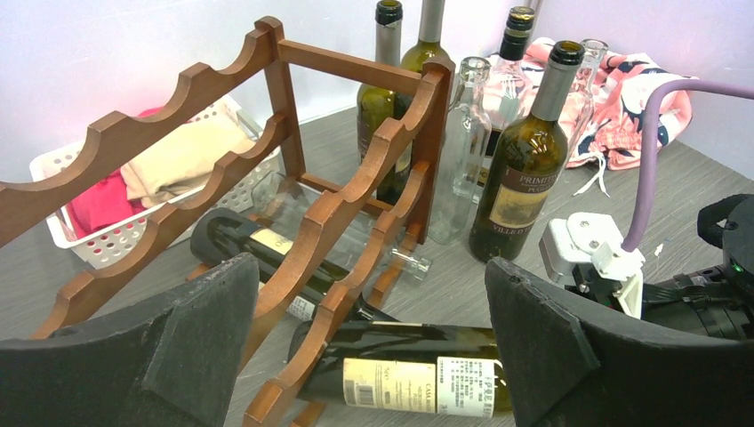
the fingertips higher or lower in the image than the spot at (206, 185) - lower
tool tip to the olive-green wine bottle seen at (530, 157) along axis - 218 mm
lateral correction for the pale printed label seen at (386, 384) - right
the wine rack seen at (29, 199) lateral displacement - left by 243 mm
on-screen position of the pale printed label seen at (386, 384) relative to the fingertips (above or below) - below
